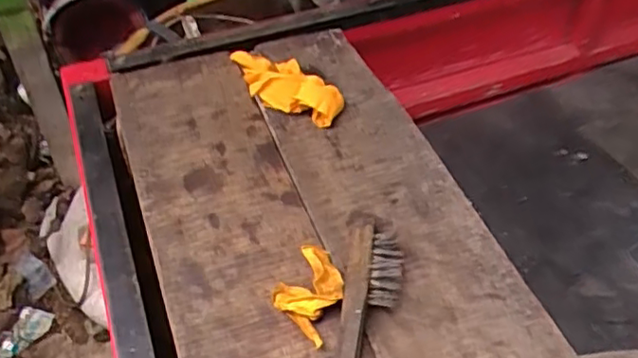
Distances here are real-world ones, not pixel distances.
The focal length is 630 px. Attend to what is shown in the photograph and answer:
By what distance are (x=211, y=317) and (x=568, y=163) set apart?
828 millimetres

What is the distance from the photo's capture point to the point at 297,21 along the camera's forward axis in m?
1.013

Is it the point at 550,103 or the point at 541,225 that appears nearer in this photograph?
the point at 541,225

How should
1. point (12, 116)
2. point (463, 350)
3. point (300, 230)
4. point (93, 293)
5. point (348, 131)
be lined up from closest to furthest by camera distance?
point (463, 350)
point (300, 230)
point (348, 131)
point (93, 293)
point (12, 116)

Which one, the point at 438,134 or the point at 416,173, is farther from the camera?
the point at 438,134

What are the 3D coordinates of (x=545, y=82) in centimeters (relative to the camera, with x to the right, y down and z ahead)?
(47.9, -20.4, 133.3)

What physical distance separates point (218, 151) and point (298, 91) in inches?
4.69

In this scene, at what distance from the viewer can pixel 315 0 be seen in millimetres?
1143

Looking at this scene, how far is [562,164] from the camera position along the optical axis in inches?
46.46

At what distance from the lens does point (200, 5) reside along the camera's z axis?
1311mm

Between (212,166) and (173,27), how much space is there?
0.767 m

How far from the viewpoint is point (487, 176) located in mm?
1134

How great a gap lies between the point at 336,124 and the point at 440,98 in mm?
570

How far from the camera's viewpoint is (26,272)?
1.596 metres

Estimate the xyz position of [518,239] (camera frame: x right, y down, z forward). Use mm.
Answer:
(342, 103, 1082)

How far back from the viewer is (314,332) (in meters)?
0.578

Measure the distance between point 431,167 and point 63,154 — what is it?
1.156 metres

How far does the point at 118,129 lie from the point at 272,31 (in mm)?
324

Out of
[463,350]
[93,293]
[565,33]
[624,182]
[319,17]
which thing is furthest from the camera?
[93,293]

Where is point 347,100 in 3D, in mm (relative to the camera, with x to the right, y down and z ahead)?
(36, -99, 793)

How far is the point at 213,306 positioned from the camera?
60.7 centimetres

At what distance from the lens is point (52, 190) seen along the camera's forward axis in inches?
64.81

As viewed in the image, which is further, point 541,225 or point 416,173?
point 541,225
